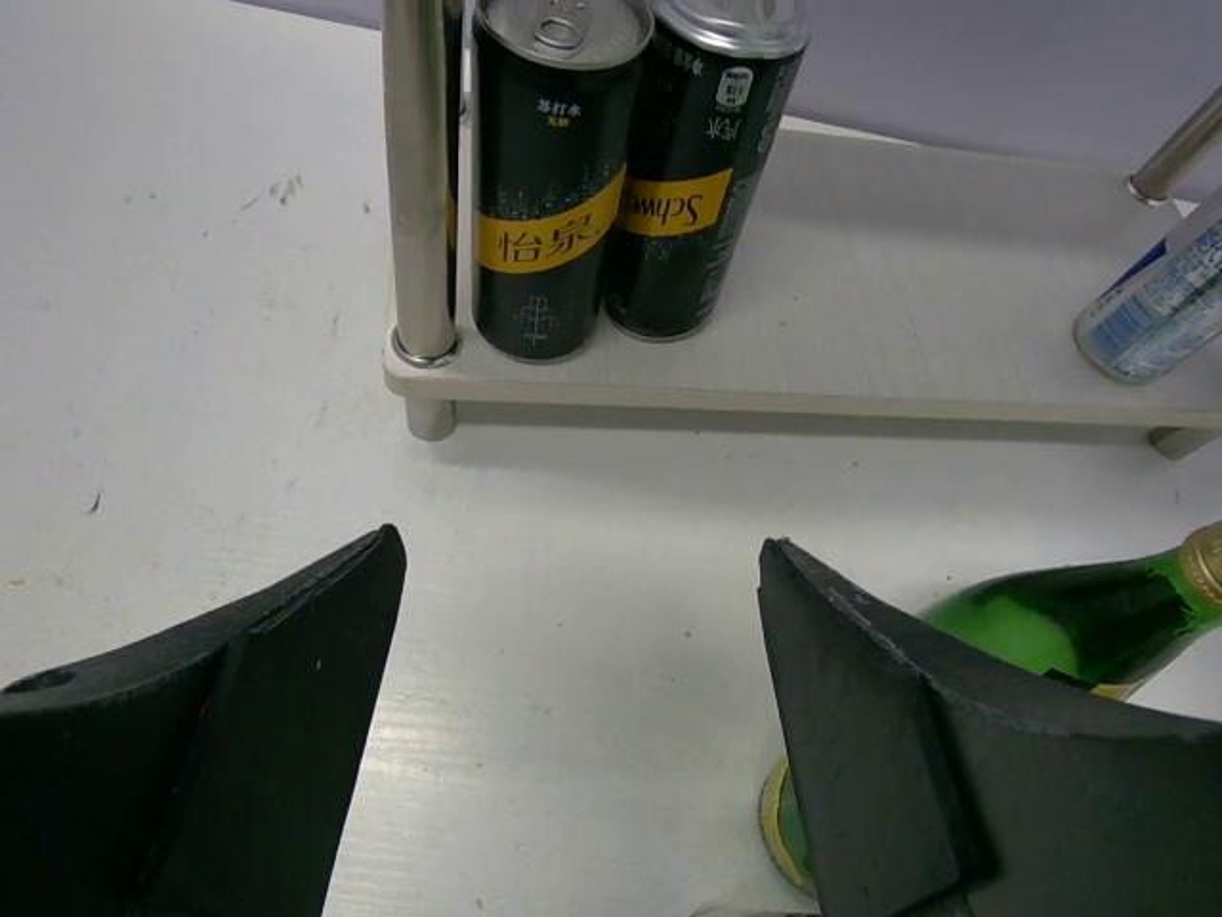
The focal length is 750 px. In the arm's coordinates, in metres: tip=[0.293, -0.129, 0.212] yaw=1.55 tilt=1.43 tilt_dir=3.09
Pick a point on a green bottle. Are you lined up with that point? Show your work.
Green bottle: at (1096, 629)
Going straight down, the gripper lands at: (496, 743)
Error right in the image: about 0.180 m
Error up in the image: about 0.019 m
Image right, in the arm's axes = (cos(yaw), sin(yaw)) = (cos(1.55), sin(1.55)) = (0.021, 1.000)
Image up, in the arm's axes = (-sin(yaw), cos(yaw)) = (-1.000, 0.021)
Move = error right * image right + error up * image up = 0.180 * (0.021, 1.000) + 0.019 * (-1.000, 0.021) = (-0.015, 0.180) m
Target = tip + move = (0.293, -0.129) + (-0.015, 0.180) = (0.278, 0.051) m
Distance to move = sqrt((-0.015)^2 + 0.180^2) = 0.181 m
Lined up (within 0.02 m)? 0.181 >= 0.02, so no
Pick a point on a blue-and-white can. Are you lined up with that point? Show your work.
Blue-and-white can: at (1156, 316)
Going straight down, the gripper lands at: (496, 743)
Error right in the image: about 0.294 m
Error up in the image: about 0.191 m
Image right, in the arm's axes = (cos(yaw), sin(yaw)) = (cos(1.55), sin(1.55)) = (0.021, 1.000)
Image up, in the arm's axes = (-sin(yaw), cos(yaw)) = (-1.000, 0.021)
Move = error right * image right + error up * image up = 0.294 * (0.021, 1.000) + 0.191 * (-1.000, 0.021) = (-0.185, 0.298) m
Target = tip + move = (0.293, -0.129) + (-0.185, 0.298) = (0.108, 0.169) m
Distance to move = sqrt((-0.185)^2 + 0.298^2) = 0.351 m
Lined up (within 0.02 m)? 0.351 >= 0.02, so no
